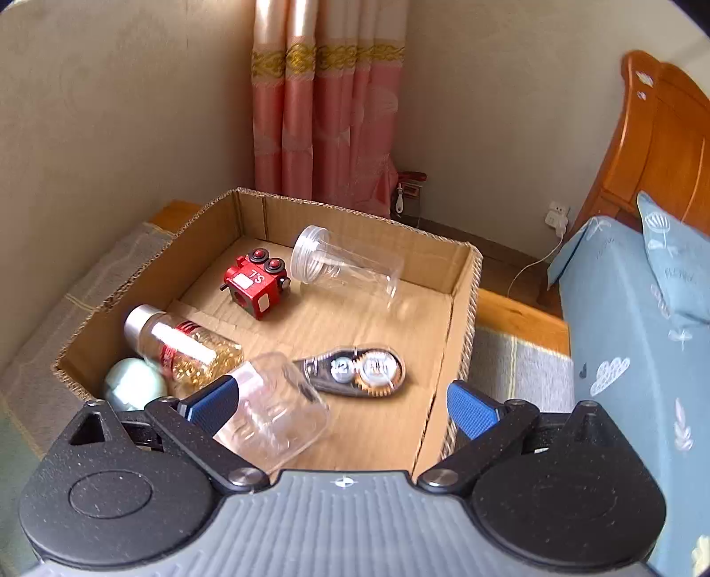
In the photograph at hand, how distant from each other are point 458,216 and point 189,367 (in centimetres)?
123.4

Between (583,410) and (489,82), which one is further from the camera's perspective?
(489,82)

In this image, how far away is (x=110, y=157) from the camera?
1.028 ft

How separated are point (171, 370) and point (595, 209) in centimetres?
115.8

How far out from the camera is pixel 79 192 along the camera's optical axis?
11.30 inches

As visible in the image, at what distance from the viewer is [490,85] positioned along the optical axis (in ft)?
2.74

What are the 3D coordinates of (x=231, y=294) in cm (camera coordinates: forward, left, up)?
(28.5, 9.9, 0.8)

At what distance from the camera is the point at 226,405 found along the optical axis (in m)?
0.12

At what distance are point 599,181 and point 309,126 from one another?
0.92 meters

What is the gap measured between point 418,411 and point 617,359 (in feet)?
2.04

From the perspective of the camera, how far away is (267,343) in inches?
10.46

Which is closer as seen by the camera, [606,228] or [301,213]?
[301,213]

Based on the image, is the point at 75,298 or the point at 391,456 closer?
the point at 391,456

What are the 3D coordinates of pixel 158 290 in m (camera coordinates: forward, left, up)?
(0.256, 0.160, 0.012)

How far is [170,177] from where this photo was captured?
17.16 inches

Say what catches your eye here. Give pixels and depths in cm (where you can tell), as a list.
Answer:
- pale green ball [133, 384]: 20.2 cm
- silver cap [140, 323]: 21.3 cm
- grey correction-tape dispenser [360, 371]: 23.3 cm
- small clear plastic jar [275, 411]
- open brown cardboard box [462, 284]

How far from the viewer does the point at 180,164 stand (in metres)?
0.45

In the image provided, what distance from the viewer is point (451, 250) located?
285 millimetres
